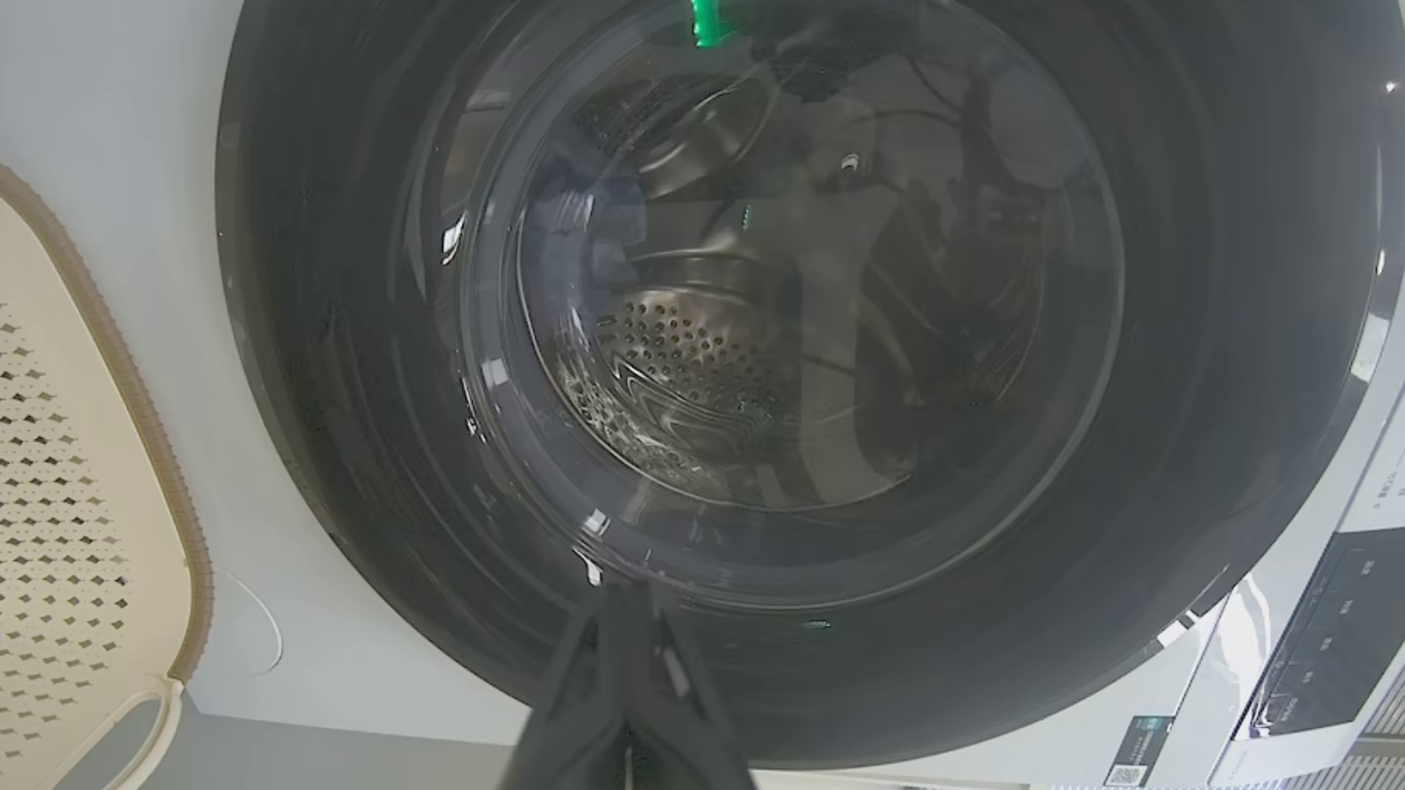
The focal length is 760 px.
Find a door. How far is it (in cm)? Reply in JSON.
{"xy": [306, 393], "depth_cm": 33.2}
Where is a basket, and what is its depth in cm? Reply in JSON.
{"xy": [47, 441], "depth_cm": 38.0}
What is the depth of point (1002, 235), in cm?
32.2
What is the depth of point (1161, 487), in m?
0.308
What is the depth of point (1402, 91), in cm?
20.7
